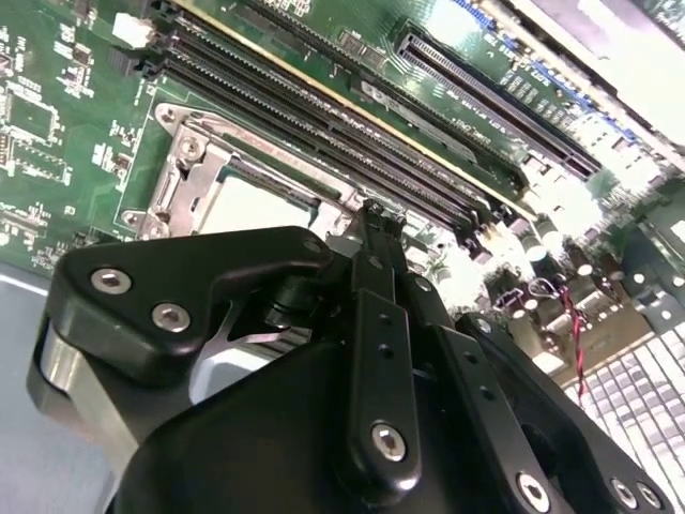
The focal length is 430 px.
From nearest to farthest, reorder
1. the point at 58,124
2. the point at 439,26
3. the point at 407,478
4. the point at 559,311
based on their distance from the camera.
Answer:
1. the point at 407,478
2. the point at 439,26
3. the point at 58,124
4. the point at 559,311

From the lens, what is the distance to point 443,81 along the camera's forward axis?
139 mm

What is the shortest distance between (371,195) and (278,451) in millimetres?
127

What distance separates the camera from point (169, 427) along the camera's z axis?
6.0 cm

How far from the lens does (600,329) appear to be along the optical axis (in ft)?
0.648

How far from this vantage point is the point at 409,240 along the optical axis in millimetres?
190

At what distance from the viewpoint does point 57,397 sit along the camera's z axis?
0.255 ft

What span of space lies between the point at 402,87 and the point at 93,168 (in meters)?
0.128

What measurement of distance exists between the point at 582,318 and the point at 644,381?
1.45 inches

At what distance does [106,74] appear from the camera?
0.488 feet

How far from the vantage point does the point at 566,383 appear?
0.663 feet

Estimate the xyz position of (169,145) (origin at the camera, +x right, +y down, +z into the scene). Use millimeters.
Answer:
(-67, -43, 166)

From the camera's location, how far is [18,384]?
183 millimetres

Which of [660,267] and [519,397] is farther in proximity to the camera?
[660,267]

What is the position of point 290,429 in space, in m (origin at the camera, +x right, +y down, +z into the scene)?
(-0.008, 0.028, 0.068)

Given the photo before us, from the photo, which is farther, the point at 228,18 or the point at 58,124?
the point at 58,124

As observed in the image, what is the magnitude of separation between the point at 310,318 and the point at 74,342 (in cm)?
5.7

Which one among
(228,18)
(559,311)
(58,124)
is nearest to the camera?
(228,18)

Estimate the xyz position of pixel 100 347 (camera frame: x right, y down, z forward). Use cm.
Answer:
(-4.0, 1.5, 6.9)

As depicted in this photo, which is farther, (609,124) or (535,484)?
(609,124)

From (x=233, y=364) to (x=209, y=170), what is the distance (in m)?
0.128

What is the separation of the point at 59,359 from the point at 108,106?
4.60 inches

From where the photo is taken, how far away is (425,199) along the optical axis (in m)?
0.176
